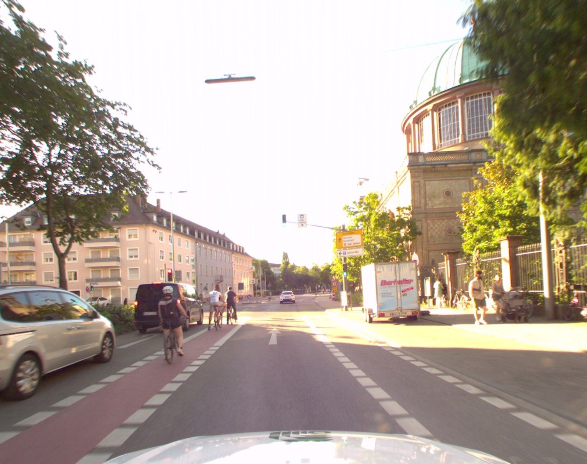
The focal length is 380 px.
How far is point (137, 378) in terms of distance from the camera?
660 centimetres

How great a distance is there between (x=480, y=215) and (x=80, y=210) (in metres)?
18.7

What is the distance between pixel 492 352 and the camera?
27.3 ft

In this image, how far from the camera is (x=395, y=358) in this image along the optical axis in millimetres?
8248

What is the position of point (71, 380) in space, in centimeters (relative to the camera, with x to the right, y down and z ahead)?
(-403, 266, 656)

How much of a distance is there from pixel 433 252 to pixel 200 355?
21.6 m

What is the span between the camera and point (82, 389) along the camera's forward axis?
5.86 m

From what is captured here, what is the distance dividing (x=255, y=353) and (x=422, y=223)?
20862 mm

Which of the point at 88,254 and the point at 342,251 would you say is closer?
the point at 342,251

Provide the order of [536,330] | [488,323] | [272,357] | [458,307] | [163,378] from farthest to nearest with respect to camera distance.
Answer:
1. [458,307]
2. [488,323]
3. [536,330]
4. [272,357]
5. [163,378]

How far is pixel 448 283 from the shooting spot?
2109 centimetres

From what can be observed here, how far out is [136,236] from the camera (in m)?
52.1

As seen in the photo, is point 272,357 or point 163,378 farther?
point 272,357

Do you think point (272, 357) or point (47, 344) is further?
point (272, 357)

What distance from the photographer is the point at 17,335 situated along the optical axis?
5374 mm

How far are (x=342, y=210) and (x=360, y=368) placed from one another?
22.0 meters

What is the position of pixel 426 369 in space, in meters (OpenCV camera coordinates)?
(2.60, 2.63, 7.04)

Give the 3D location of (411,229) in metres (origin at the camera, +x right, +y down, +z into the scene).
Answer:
(8.13, -0.05, 26.21)

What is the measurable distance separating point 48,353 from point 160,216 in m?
55.1

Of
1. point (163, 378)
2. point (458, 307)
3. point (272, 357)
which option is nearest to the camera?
point (163, 378)

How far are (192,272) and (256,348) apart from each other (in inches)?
2297

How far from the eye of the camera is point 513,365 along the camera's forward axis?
6.93 metres

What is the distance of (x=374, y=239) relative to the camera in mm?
27029
